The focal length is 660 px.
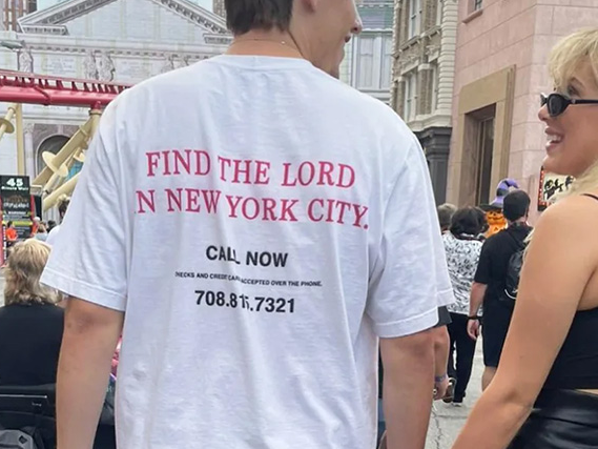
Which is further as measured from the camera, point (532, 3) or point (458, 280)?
point (532, 3)

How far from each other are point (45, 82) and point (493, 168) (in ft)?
90.7

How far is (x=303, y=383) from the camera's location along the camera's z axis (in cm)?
130

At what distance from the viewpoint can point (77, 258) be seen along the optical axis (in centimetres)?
136

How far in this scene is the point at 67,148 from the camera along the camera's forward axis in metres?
28.3

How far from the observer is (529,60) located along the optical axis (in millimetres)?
20536

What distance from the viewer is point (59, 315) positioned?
9.83 feet

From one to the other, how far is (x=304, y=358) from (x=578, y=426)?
65cm

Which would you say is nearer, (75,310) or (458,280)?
(75,310)

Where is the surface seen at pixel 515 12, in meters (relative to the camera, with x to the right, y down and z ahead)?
(6.97, -6.82, 21.73)

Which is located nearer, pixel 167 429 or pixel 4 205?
pixel 167 429

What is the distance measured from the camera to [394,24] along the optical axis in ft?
107

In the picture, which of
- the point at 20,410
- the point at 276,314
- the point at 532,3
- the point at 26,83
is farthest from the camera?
the point at 26,83

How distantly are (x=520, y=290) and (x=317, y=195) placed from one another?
53 cm

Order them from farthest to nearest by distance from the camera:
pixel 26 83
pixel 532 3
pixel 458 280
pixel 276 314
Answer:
1. pixel 26 83
2. pixel 532 3
3. pixel 458 280
4. pixel 276 314

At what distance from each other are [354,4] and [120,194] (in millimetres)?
686

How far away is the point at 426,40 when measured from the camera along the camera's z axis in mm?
28222

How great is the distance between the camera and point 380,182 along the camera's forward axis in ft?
4.37

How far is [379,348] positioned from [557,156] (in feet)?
2.45

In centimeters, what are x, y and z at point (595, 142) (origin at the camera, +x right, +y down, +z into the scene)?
(73, -20, 165)

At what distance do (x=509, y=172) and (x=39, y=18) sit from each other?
2440 inches

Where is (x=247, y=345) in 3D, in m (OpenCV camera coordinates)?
(-0.10, 0.24, 1.29)

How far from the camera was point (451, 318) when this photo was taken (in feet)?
20.8
